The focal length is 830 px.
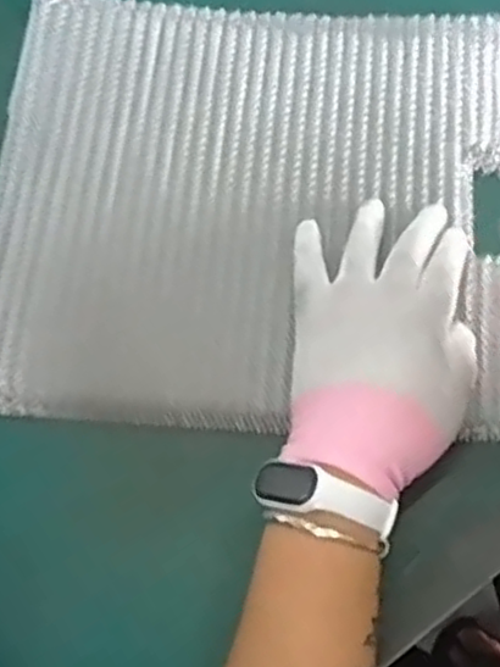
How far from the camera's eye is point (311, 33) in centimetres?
55.4

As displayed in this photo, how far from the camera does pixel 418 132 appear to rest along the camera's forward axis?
520 mm

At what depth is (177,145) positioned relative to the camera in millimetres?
530

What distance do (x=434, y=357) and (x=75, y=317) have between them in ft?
0.688

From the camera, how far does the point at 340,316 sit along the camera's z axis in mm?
462

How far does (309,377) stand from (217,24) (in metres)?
0.258

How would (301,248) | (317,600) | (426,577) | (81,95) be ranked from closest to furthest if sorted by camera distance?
(317,600), (426,577), (301,248), (81,95)

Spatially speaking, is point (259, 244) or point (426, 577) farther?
point (259, 244)

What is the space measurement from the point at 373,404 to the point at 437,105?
0.721ft

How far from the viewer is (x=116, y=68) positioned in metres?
0.549

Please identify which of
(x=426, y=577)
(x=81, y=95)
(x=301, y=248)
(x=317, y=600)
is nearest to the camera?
(x=317, y=600)

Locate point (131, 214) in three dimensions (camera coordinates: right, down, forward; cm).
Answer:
(-6.9, -7.1, 51.4)

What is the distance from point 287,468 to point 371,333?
9.1 centimetres

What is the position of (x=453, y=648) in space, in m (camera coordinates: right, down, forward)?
(0.265, 0.410, 1.045)

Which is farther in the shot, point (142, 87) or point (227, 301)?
point (142, 87)

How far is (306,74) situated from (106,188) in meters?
0.148

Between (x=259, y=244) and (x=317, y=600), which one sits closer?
(x=317, y=600)

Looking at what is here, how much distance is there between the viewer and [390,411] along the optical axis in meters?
0.410

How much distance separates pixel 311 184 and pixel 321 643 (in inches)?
10.71

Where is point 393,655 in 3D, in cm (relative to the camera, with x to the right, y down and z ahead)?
(7.5, 16.9, 42.5)

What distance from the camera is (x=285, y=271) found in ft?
1.639

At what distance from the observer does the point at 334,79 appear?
0.539 meters

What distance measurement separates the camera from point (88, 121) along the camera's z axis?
0.536 metres
